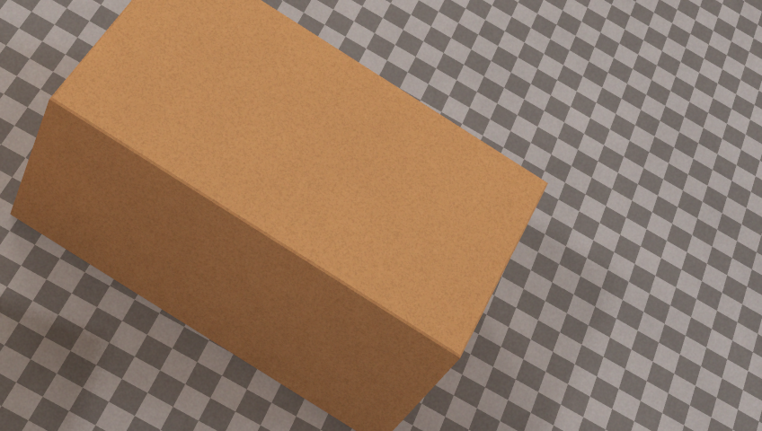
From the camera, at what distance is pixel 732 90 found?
88.0cm

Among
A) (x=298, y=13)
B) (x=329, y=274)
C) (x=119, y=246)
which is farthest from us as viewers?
(x=298, y=13)

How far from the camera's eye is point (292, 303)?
24.94 inches

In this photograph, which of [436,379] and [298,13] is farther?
[298,13]

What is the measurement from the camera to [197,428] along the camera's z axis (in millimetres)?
656

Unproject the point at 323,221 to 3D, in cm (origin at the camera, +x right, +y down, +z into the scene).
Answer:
(-2.3, 0.2, 62.1)

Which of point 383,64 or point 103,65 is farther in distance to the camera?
point 383,64

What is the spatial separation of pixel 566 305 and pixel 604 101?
13.4cm

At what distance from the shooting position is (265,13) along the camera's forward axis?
66.5 cm

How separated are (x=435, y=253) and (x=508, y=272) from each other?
0.131 metres

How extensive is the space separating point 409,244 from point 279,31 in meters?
0.109

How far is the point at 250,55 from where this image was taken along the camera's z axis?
0.650 metres

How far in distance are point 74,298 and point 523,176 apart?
0.648 feet

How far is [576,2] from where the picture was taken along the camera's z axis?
870 mm

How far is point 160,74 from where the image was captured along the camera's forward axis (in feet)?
2.063

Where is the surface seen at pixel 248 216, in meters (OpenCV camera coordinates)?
(-0.051, 0.001, 0.609)

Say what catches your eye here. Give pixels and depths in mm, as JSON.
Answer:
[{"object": "box", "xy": [278, 201], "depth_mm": 618}]

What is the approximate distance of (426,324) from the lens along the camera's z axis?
61.4 cm
